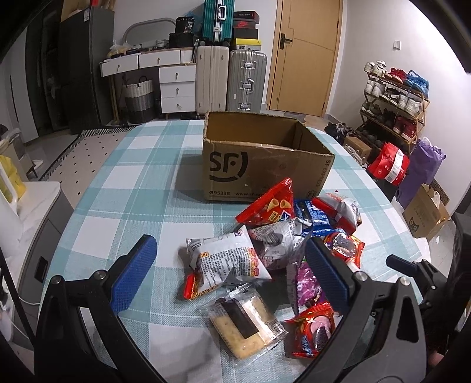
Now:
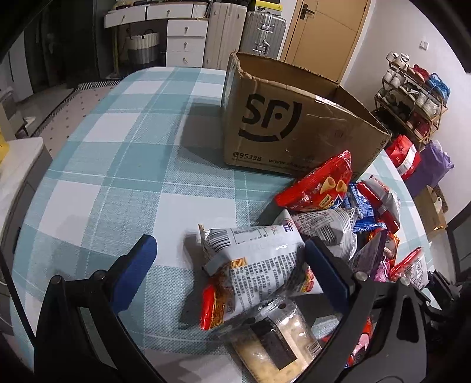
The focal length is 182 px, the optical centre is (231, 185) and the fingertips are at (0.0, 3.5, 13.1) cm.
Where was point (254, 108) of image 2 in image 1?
[215, 160]
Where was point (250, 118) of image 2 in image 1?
[215, 167]
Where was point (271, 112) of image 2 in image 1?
[227, 161]
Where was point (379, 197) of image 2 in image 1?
[333, 207]
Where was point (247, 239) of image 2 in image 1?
[210, 241]
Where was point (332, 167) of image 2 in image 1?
[275, 191]
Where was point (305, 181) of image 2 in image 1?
[255, 204]
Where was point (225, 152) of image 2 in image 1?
[204, 191]
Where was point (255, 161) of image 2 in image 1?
[226, 195]
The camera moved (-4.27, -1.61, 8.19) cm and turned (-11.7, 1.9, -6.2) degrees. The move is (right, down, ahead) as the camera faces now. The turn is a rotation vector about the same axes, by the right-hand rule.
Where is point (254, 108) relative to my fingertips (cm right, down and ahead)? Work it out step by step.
Match in image 1: (215, 160)
Lens distortion: small
Corrected for the turn = (215, 160) rotated by (11.7, -1.9, 6.2) degrees = (213, 118)
Shift in x = 213 - 254 = -41 px
Pixels from centre = 213 - 231 = -18 px
Depth = (focal length * move right - pixels from centre * move ahead) / shift = (182 * (-4.27) - (-18) * 8.19) / (-41) = (-777.14 - (-147.42)) / (-41) = -629.72 / (-41) = 15.4 cm
Right of the camera ~ 2.1 cm
Down from the camera ~ -7.0 cm
Offset = (right, down, depth) - fingertips = (2.1, -7.0, 15.4) - (0.0, 3.5, 13.1) = (2.1, -10.5, 2.3) cm
Between the fingers? no
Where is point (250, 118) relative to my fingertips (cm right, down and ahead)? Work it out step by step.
Match in image 1: (215, 167)
Lens distortion: small
Corrected for the turn = (215, 167) rotated by (11.7, -1.9, 6.2) degrees = (212, 126)
Shift in x = 212 - 250 = -38 px
Pixels from centre = 212 - 231 = -19 px
Depth = (focal length * move right - pixels from centre * move ahead) / shift = (182 * (-4.27) - (-19) * 8.19) / (-38) = (-777.14 - (-155.61)) / (-38) = -621.53 / (-38) = 16.4 cm
Right of the camera ~ 1.9 cm
Down from the camera ~ -6.3 cm
Offset = (right, down, depth) - fingertips = (1.9, -6.3, 16.4) - (0.0, 3.5, 13.1) = (1.9, -9.8, 3.3) cm
Between the fingers? no
